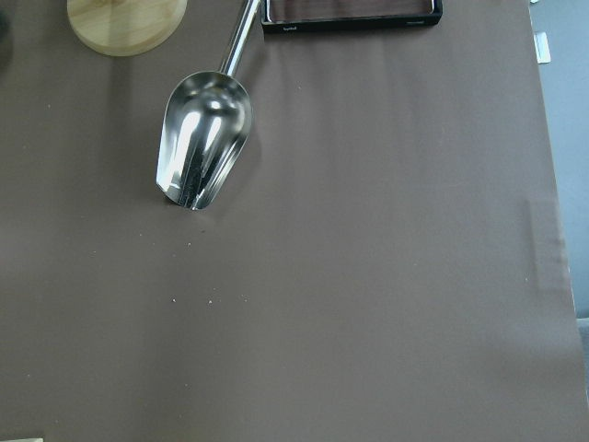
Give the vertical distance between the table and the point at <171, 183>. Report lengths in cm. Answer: 2.0 cm.
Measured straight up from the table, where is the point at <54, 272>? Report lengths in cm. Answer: 0.0 cm.
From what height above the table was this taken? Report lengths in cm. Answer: 45.8 cm.
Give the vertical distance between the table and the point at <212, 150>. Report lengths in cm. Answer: 2.5 cm.
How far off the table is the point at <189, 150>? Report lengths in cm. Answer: 2.5 cm.
